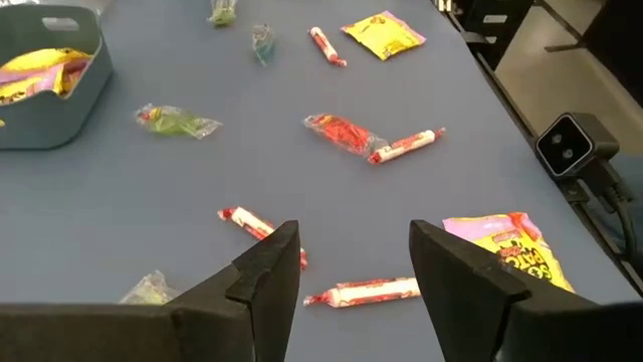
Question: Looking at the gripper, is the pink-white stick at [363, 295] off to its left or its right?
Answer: I'm going with right.

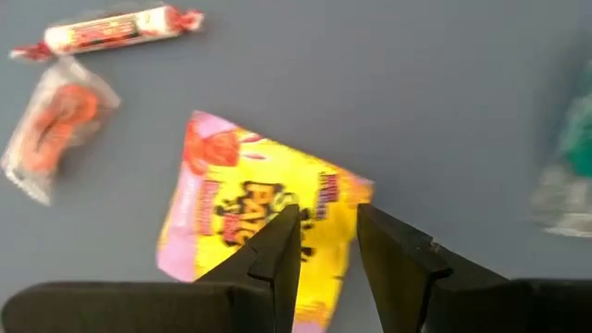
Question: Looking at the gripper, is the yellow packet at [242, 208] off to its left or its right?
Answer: I'm going with left.

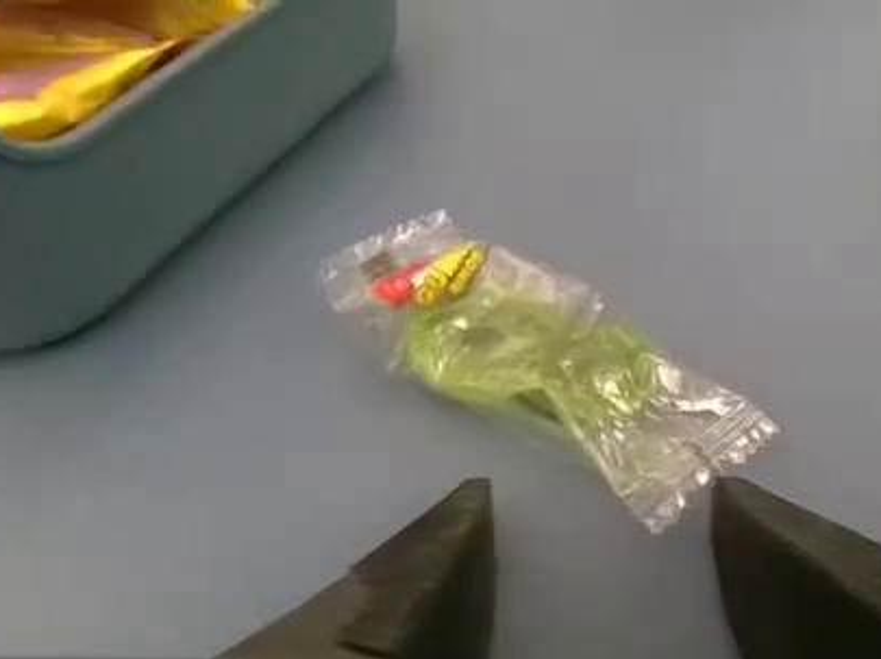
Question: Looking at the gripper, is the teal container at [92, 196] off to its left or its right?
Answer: I'm going with left.

